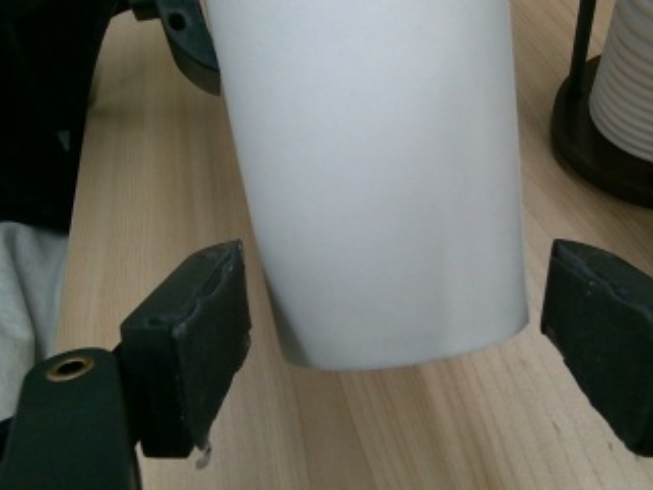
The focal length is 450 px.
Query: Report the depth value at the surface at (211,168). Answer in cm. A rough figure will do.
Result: About 28 centimetres.
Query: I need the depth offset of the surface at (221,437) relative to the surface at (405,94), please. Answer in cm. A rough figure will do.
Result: About 10 centimetres further away.
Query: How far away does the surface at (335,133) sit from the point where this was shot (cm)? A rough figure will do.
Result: Estimated at 9 centimetres.
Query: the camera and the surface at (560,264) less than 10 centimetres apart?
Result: yep
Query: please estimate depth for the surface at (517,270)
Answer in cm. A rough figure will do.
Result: That's 9 centimetres.
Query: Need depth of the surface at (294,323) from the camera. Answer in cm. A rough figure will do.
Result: The camera is 11 centimetres from the surface at (294,323).
